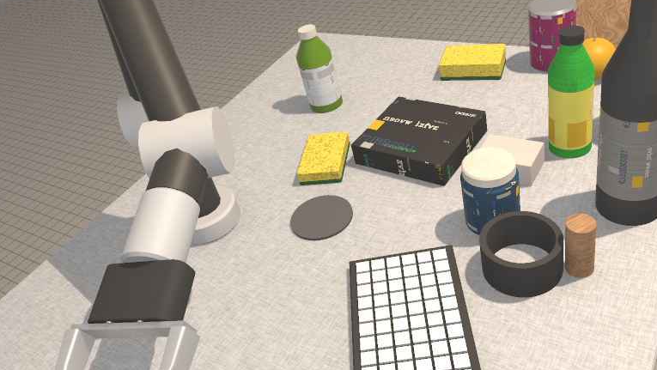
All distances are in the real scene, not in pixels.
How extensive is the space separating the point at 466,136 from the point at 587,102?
0.168 m

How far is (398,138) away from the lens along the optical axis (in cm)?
91.1

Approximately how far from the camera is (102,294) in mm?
571

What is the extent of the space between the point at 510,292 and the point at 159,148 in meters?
0.414

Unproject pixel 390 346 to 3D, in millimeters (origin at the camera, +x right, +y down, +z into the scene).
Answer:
(66, 172, 656)

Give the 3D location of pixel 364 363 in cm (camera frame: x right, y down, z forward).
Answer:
(3.8, 18.8, 64.6)

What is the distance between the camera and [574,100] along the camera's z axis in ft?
2.589

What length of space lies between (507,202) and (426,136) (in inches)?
8.24

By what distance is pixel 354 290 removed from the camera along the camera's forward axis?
2.400ft

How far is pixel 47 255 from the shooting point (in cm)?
208.0

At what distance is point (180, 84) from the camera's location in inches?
26.28

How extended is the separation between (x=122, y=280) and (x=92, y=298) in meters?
0.313

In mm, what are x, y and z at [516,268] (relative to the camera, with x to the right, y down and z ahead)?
(203, 90, 658)

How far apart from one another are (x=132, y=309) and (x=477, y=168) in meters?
0.413

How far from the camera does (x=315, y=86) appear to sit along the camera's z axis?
1.055m

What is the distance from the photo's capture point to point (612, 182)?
0.706 meters

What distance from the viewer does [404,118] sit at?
94.9 centimetres
